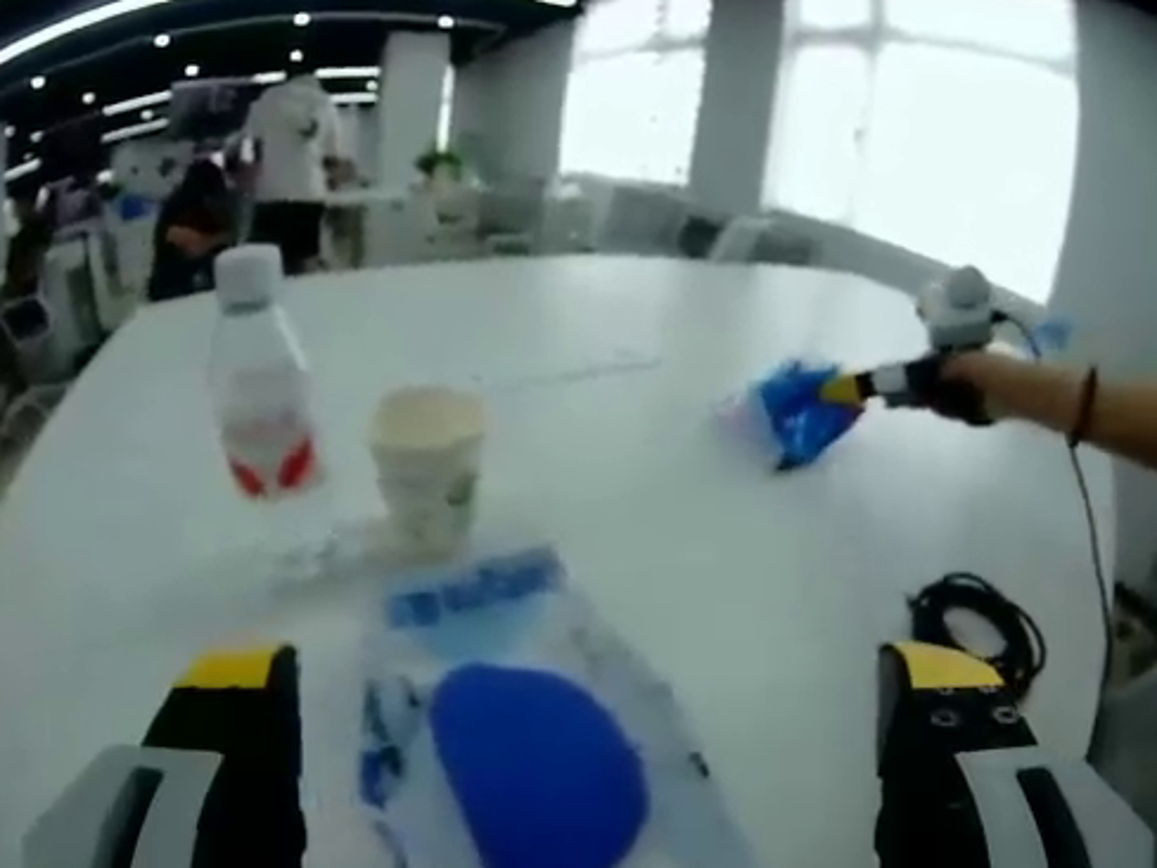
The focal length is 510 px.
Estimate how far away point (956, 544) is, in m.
0.324
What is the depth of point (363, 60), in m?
4.025
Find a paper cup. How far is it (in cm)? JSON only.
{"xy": [425, 428], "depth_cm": 25.4}
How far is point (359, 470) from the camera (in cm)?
33.4
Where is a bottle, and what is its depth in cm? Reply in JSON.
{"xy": [261, 373], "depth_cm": 18.5}
